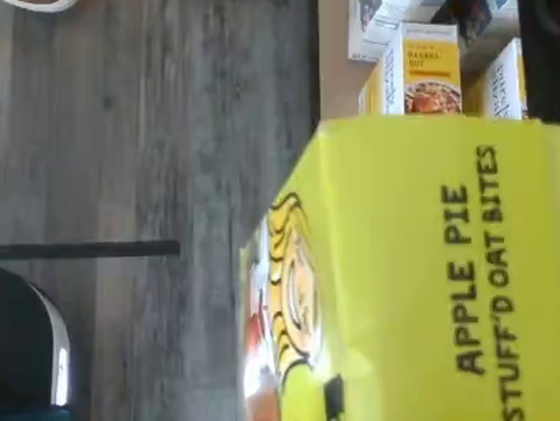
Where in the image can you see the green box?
(444, 320)

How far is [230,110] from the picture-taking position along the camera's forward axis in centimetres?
108.2

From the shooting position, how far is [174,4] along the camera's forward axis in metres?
1.11

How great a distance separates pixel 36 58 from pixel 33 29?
0.04 m

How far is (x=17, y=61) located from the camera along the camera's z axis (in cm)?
106.9

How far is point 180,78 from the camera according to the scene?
1085 millimetres

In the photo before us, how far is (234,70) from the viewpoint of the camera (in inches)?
43.19

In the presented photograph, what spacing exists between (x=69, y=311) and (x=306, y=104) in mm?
405

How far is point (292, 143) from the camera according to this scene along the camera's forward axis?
3.544 feet

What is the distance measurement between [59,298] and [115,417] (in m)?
0.16

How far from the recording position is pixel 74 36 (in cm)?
108.6

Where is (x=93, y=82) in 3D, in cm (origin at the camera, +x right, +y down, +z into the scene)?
(-24.5, -16.8, 107.2)

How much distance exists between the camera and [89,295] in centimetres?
100.3

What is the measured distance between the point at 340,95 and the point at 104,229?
339mm

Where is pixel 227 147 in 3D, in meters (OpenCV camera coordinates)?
(-0.068, -0.082, 1.069)

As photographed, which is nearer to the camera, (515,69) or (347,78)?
(515,69)

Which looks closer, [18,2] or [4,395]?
[4,395]

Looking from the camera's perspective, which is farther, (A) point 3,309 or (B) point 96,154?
(B) point 96,154
